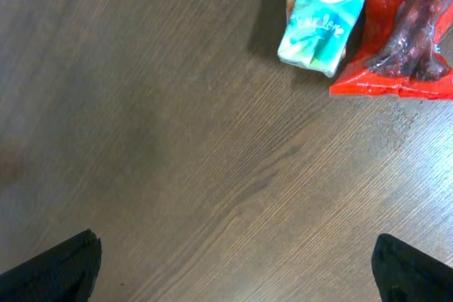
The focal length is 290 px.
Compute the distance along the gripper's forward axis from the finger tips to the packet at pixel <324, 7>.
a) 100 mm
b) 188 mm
b
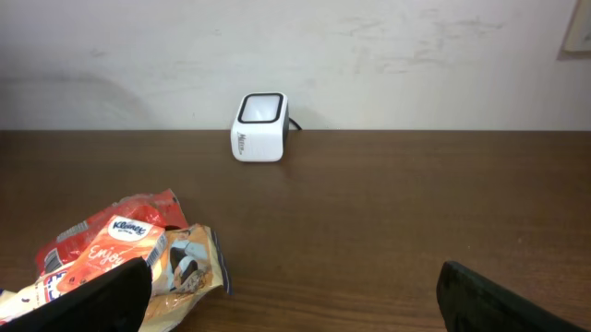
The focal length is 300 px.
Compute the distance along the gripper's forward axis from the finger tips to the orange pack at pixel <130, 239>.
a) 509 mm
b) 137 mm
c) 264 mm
b
